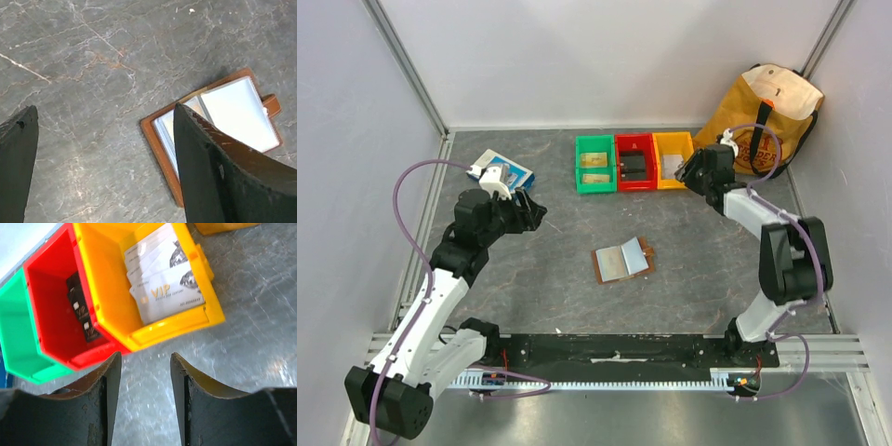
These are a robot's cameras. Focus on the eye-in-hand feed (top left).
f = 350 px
Query: For alignment with the holder at (154, 137), what lateral step should the arm take? Tell me briefly.
Result: Something like 0.05 m to the right.
Query: By how much should the gripper move forward to bring its tips level with the holder at (154, 137)? Tell me briefly.
Result: Around 0.11 m forward.
